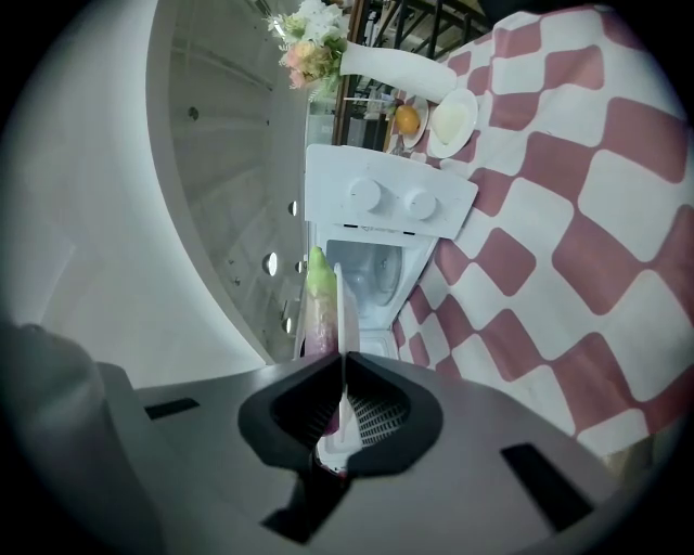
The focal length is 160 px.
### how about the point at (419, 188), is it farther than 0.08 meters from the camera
Yes.

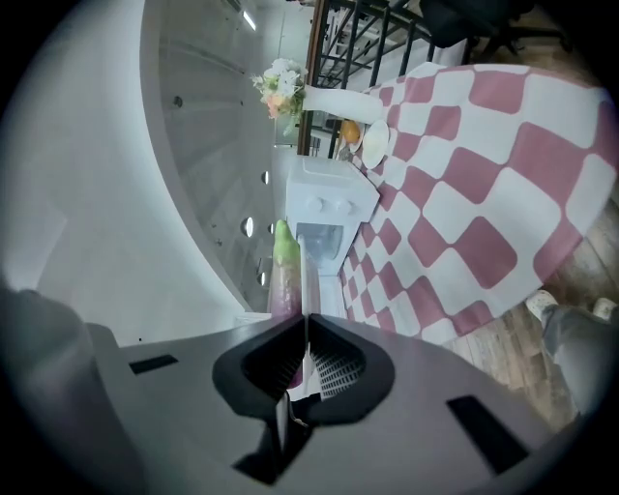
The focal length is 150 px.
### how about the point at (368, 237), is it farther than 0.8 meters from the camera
No.

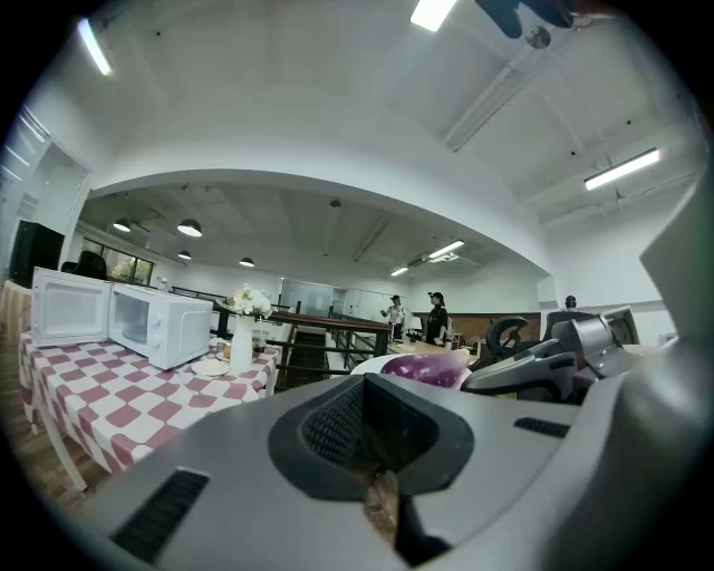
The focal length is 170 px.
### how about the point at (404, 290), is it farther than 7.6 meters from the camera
No.

